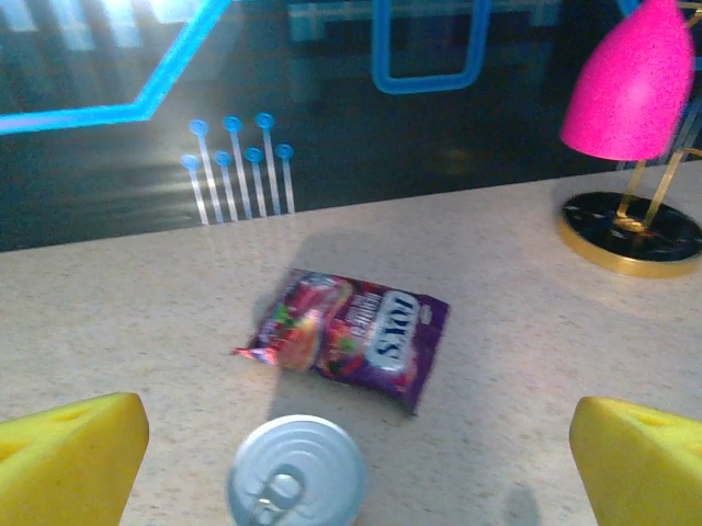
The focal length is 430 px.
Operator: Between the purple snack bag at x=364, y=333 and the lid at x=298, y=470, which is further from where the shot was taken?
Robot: purple snack bag
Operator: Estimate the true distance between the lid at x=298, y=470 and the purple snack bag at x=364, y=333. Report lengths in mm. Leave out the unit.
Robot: 133
